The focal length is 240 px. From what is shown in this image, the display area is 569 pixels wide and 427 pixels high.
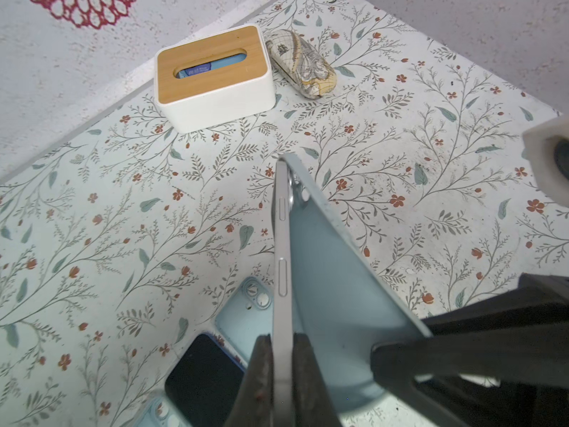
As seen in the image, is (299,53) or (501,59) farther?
(501,59)

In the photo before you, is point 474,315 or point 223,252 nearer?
point 474,315

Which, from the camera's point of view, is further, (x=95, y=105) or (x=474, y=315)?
(x=95, y=105)

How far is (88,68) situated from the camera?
422 millimetres

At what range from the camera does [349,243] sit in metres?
0.13

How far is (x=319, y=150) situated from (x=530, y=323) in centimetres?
29.7

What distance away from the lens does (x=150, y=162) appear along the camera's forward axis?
38.9 centimetres

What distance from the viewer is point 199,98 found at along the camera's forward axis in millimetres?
352

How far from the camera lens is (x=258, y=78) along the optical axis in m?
0.35

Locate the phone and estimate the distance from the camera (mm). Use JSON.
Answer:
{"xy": [281, 237], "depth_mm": 121}

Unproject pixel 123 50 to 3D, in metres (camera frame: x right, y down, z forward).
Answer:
(-0.297, -0.282, 0.438)

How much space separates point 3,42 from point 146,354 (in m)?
0.46

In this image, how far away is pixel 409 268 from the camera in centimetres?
29.1

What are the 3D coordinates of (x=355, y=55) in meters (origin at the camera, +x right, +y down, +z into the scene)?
(0.125, -0.263, 0.424)

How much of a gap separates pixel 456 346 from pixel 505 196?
31.1 cm

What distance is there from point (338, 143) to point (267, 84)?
5.31 inches

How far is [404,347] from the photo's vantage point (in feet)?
0.34

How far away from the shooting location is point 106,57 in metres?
0.43
